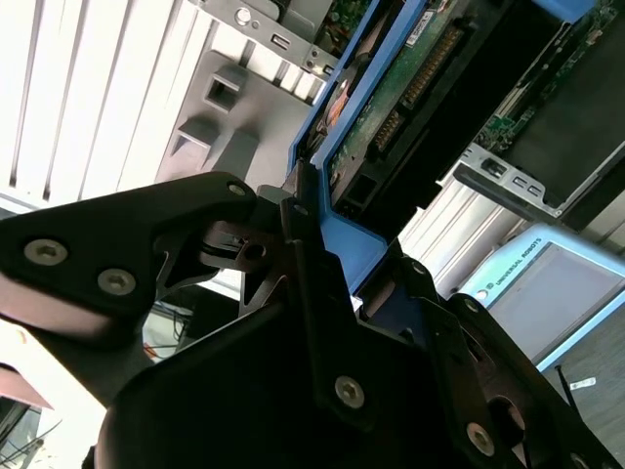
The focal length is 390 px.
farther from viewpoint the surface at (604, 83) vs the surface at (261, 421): surface at (604, 83)
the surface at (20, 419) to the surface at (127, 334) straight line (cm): 237.1
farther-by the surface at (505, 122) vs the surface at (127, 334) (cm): 35.3
